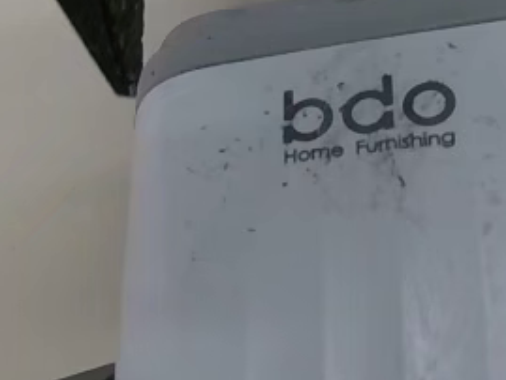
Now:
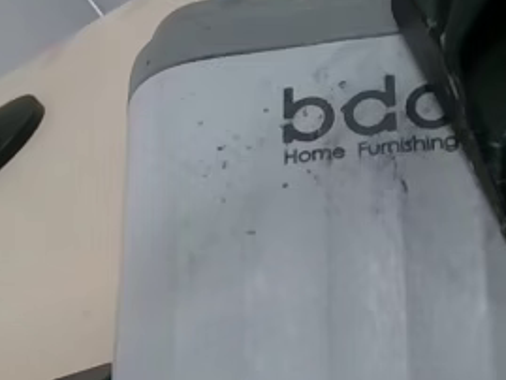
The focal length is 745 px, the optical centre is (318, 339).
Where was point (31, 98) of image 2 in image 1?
out of view
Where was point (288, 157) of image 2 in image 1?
moved
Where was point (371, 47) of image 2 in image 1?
moved
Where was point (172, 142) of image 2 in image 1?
moved
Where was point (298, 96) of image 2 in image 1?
moved
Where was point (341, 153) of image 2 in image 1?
moved
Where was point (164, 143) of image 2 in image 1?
moved
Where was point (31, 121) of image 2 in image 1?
out of view
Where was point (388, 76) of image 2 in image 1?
moved
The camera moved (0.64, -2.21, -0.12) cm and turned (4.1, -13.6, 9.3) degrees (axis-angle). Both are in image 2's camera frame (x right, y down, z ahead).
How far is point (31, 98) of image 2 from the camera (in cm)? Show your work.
Match in image 1: out of view, so can't triangulate
Depth by eye ≈ 52.7 cm
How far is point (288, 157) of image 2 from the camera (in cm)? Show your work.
Match in image 1: it moved, so can't triangulate
Depth by eye ≈ 8.1 cm
